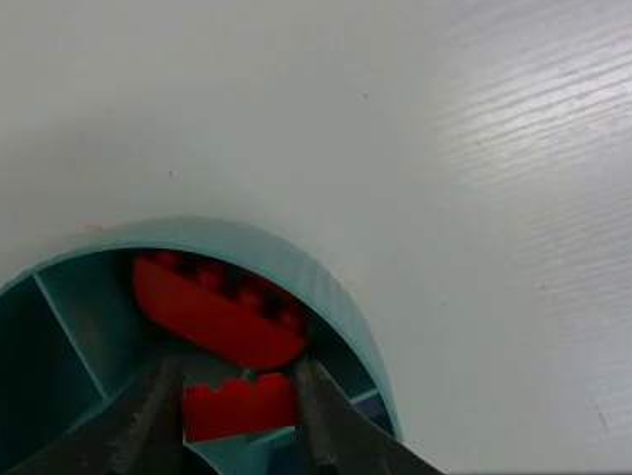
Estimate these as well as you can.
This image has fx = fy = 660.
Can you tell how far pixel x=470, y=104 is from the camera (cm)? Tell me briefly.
Relative to the camera, pixel x=470, y=104 sits at a depth of 26.2 cm.
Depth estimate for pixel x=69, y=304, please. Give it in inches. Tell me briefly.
The range from the camera to pixel x=69, y=304 is 7.3 in.
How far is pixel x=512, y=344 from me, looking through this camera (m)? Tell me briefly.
Pixel x=512, y=344 lies at roughly 0.275 m from the camera.
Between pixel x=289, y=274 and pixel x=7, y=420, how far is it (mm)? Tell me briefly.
Measured point to point, pixel x=7, y=420 and pixel x=289, y=274 are 130 mm apart.
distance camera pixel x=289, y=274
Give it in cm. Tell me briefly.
Pixel x=289, y=274 lies at roughly 18.9 cm from the camera.
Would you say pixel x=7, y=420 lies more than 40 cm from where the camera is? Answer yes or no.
No
